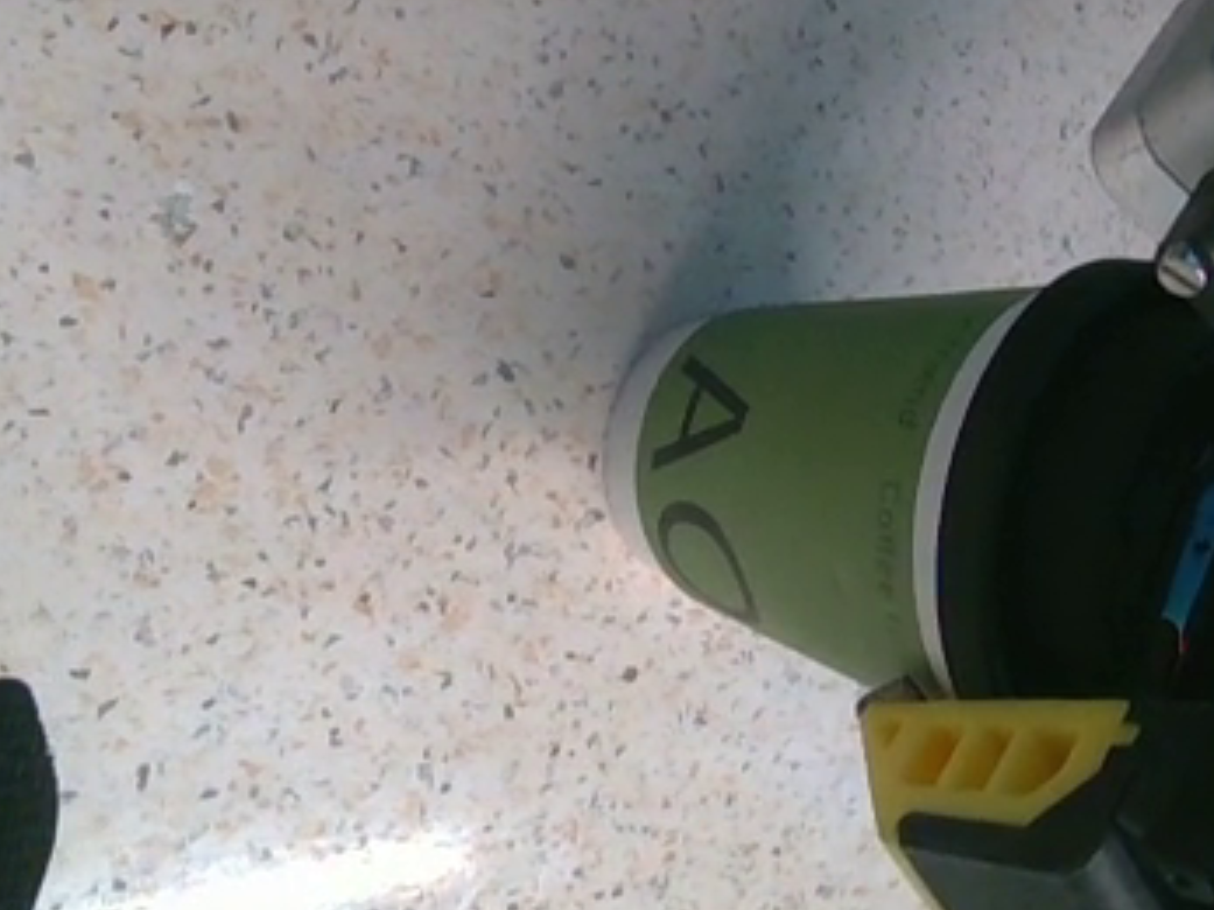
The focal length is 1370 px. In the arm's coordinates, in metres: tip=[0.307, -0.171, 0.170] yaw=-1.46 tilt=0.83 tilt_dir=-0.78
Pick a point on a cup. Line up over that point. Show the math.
Cup: pixel (820, 505)
Going straight down, the gripper lands at: (19, 479)
Gap right in the picture ≈ 0.105 m
Gap up in the picture ≈ -0.006 m
Picture right, in the arm's axes = (cos(yaw), sin(yaw)) = (cos(-1.46), sin(-1.46)) = (0.111, -0.994)
Picture up, in the arm's axes = (-sin(yaw), cos(yaw)) = (0.994, 0.111)
Move = gap right * picture right + gap up * picture up = 0.105 * (0.111, -0.994) + (-0.006) * (0.994, 0.111) = (0.006, -0.105) m
New position = tip + move = (0.307, -0.171) + (0.006, -0.105) = (0.313, -0.276) m
Length of the move = sqrt(0.006^2 + (-0.105)^2) = 0.105 m
Lined up before moving (within 0.02 m)? 0.105 >= 0.02, so no
